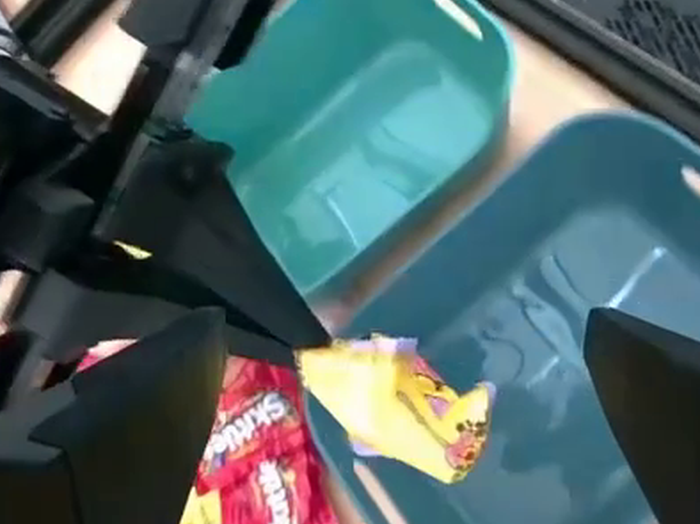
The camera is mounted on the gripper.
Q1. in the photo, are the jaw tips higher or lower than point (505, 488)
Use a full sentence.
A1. The jaw tips are higher in the photo.

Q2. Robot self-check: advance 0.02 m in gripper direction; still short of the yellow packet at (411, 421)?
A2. Yep

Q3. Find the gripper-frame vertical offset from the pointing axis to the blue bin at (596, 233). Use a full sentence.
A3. The gripper's vertical error to the blue bin at (596, 233), expressed in its own frame, is 0.055 m down.

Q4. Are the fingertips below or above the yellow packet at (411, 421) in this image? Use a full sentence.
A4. In the image, the fingertips are above the yellow packet at (411, 421).

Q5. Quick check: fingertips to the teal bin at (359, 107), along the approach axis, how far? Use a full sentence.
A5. Depth-wise, along the approach, the teal bin at (359, 107) lies in front of the fingers by 0.304 m.

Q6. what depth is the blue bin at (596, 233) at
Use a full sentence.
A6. The distance between the camera and the blue bin at (596, 233) comes out to 0.310 m.

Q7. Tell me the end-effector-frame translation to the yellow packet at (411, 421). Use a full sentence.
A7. The hand-frame displacement from the fingertips to the yellow packet at (411, 421) is 0.004 m to the right, 0.051 m down and 0.037 m forward.

